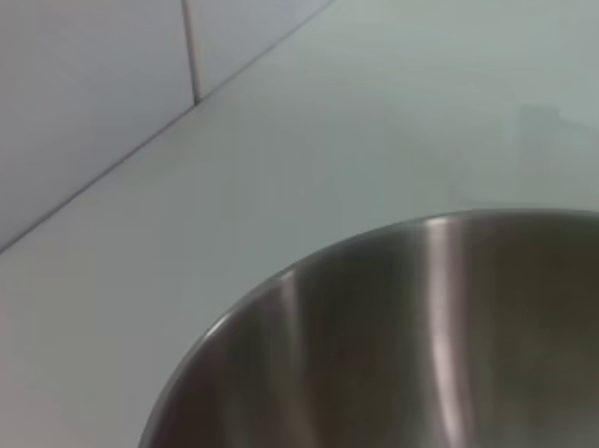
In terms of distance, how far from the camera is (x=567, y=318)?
0.38 m

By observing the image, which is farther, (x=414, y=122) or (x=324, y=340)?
(x=414, y=122)

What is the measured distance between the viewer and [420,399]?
0.38 metres

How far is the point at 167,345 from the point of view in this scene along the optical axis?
456 millimetres

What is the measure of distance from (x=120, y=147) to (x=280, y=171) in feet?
0.27

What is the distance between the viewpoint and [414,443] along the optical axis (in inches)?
14.95

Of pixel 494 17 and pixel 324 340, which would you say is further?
pixel 494 17

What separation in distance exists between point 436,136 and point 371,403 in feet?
0.75

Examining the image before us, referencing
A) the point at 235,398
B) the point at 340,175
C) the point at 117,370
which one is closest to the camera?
the point at 235,398

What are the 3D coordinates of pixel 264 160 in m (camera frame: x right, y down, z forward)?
(-0.018, -0.032, 0.560)

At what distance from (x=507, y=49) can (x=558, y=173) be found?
0.13 metres

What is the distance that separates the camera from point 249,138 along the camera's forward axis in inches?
22.75

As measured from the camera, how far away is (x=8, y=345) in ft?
1.52

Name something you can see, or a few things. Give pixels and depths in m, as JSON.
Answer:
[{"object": "translucent grain cup", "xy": [540, 151], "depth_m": 0.552}]

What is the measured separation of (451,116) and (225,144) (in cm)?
12.0

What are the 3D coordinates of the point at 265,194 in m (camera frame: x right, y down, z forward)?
(-0.016, -0.014, 0.537)

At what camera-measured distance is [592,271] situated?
1.217ft

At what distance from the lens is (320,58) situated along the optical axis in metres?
0.64
